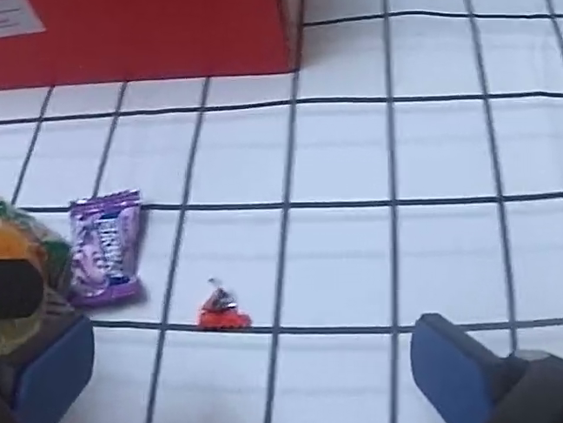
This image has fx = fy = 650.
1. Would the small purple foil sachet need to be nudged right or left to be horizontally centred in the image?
Right.
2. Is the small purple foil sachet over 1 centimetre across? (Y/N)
Y.
